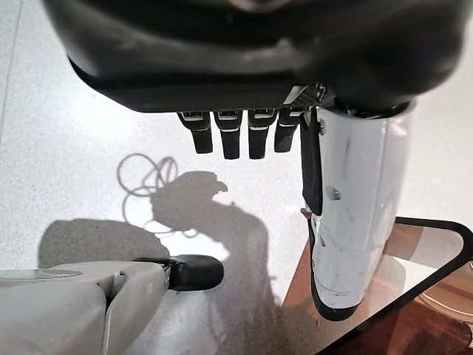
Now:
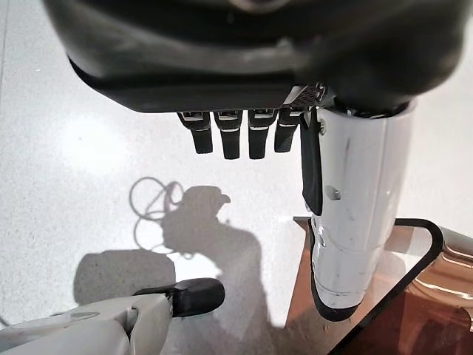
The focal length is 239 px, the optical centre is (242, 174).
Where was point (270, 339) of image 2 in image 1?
[262, 325]
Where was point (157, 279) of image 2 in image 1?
[157, 250]
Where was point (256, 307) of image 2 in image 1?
[252, 292]
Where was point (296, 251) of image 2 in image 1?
[299, 243]
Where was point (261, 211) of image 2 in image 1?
[270, 197]
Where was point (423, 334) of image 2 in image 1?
[413, 342]
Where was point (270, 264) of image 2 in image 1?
[271, 251]
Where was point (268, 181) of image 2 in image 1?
[280, 168]
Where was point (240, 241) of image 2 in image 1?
[245, 224]
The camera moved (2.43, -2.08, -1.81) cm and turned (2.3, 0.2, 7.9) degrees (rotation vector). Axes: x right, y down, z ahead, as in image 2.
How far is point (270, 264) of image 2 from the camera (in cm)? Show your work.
In image 1: (271, 251)
Lens distortion: small
Without the rotation = (271, 251) rotated by (-2.3, -0.2, -7.9) degrees = (282, 257)
Parallax in x = 282 − 270 = 12 px
Pixels from centre = 282 − 242 = 40 px
Depth = (focal length × move right − pixels from centre × move ahead) / parallax = (239 × 2.43 − 40 × (-1.81)) / 12 = (580.77 − (-72.4)) / 12 = 653.17 / 12 = 54.4 cm
